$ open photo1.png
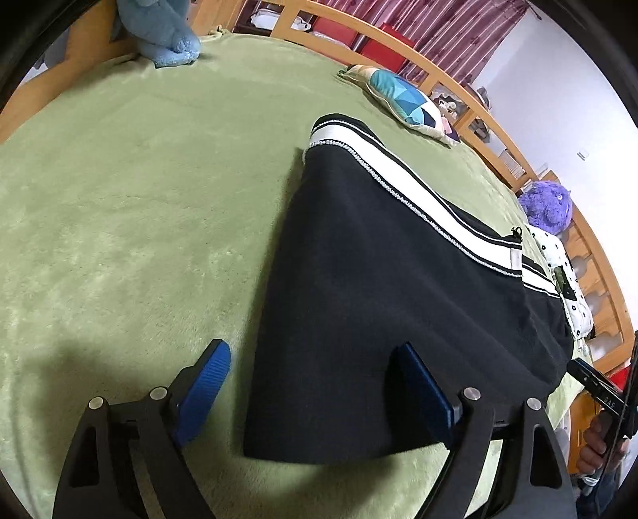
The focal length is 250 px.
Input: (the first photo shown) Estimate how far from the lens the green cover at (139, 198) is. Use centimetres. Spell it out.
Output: twelve centimetres
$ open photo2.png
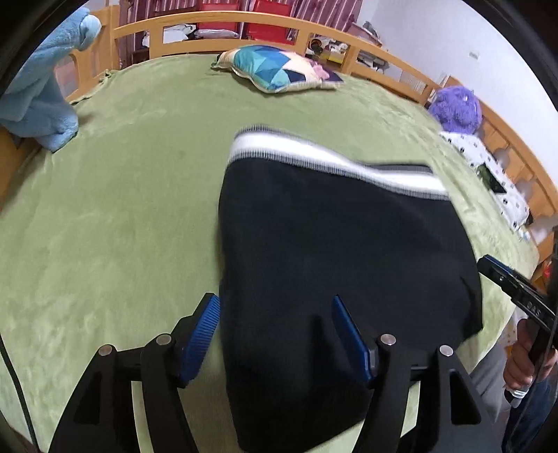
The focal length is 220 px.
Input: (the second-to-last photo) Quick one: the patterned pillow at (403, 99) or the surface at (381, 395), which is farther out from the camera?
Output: the patterned pillow at (403, 99)
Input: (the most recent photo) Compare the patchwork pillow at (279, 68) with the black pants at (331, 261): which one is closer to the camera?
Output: the black pants
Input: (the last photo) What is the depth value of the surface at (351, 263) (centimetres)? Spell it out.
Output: seventeen centimetres
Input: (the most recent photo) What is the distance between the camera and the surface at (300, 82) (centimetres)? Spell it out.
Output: forty-seven centimetres
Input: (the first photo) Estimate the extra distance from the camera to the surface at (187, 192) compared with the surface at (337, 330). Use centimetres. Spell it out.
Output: three centimetres
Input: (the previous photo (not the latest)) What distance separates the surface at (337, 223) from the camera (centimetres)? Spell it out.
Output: fourteen centimetres
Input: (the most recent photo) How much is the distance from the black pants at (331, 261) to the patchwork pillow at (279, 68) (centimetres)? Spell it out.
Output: fifty-five centimetres
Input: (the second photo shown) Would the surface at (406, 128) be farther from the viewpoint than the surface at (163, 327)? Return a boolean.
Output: true
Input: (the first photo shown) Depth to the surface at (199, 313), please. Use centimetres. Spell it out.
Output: eleven centimetres
